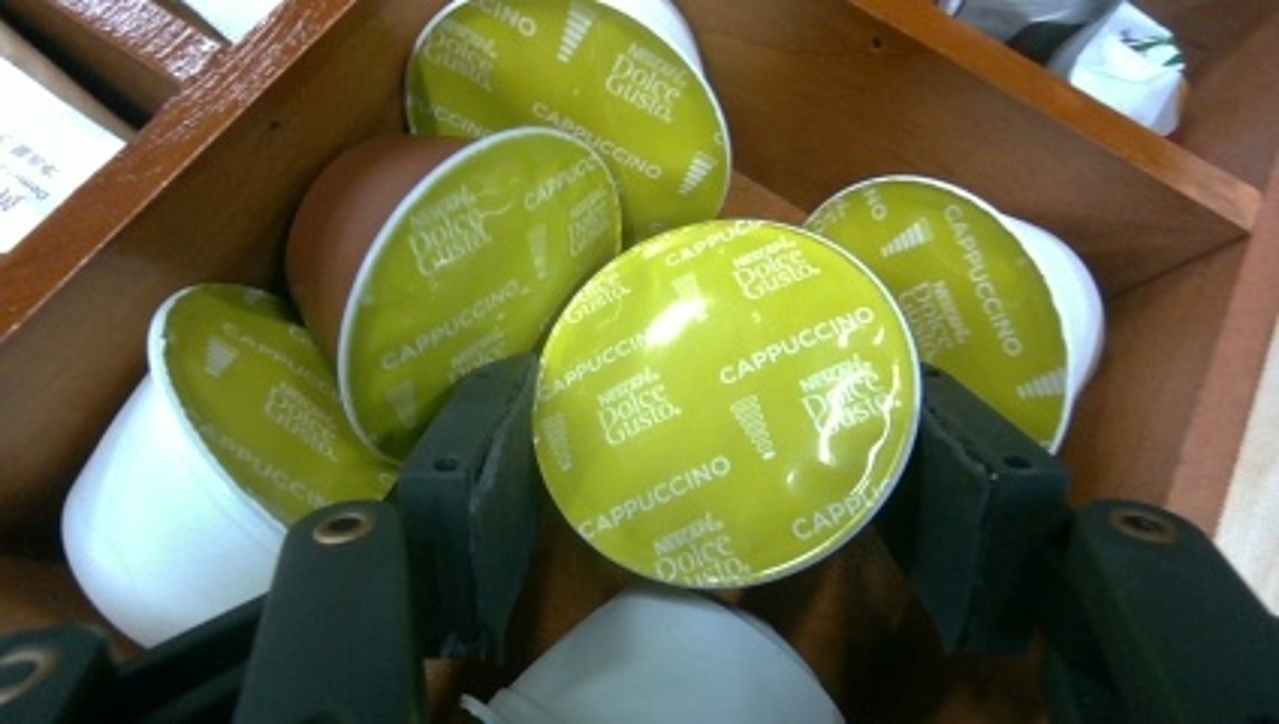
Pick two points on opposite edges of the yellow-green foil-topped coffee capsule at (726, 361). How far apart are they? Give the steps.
Real span ≈ 4.3 cm
Endpoints: (726, 221), (726, 586)
Apparent span = 586 - 221 = 365 px
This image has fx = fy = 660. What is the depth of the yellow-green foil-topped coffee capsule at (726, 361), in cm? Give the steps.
Distance from the camera = focal length · real span / apparent span = 660 · 4.3 / 365 = 7.8 cm
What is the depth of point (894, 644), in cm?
11.6
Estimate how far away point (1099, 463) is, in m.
0.093
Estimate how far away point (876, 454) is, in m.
0.072
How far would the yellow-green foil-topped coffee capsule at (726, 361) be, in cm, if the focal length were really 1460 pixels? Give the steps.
Distance from the camera = focal length · real span / apparent span = 1460 · 4.3 / 365 = 17.2 cm
